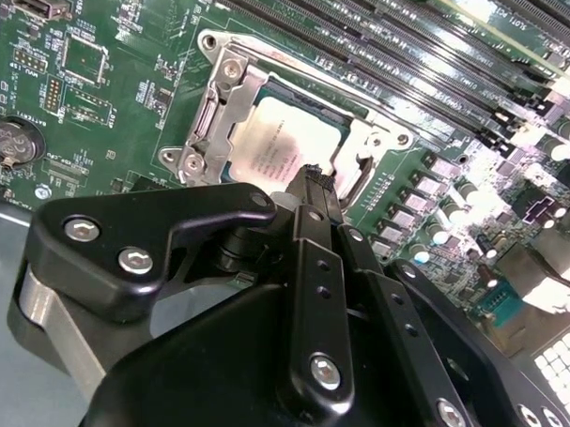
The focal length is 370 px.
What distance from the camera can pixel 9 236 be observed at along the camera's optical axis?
0.589 feet

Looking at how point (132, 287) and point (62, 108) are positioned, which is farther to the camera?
point (62, 108)

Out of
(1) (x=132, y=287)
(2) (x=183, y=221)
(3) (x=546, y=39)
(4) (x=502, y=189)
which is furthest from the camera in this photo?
(4) (x=502, y=189)

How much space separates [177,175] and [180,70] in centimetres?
4.8

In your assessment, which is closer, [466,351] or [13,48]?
[466,351]

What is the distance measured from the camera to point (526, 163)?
0.18 metres

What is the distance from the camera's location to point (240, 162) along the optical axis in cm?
16.9

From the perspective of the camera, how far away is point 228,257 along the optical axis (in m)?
0.11

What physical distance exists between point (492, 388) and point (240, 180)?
0.407 feet

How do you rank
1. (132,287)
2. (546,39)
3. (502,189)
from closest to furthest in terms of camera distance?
1. (132,287)
2. (546,39)
3. (502,189)

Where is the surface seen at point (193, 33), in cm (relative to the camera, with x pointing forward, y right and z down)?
(14.8, -3.7, -7.2)

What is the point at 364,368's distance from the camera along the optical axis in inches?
3.14

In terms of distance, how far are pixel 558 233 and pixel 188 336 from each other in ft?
0.65

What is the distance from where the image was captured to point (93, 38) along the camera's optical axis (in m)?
0.15

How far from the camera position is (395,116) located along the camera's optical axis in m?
0.16

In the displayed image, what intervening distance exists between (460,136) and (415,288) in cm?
8.9

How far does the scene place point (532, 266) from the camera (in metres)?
0.19

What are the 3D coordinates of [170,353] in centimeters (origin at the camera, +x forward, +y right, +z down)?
(6.2, -1.9, 2.4)

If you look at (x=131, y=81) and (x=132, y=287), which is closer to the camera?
(x=132, y=287)

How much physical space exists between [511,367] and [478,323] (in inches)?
5.72

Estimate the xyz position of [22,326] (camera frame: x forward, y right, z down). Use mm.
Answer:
(79, -56, 24)

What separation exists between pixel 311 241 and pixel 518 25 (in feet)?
0.41

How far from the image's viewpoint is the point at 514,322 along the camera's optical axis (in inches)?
8.30
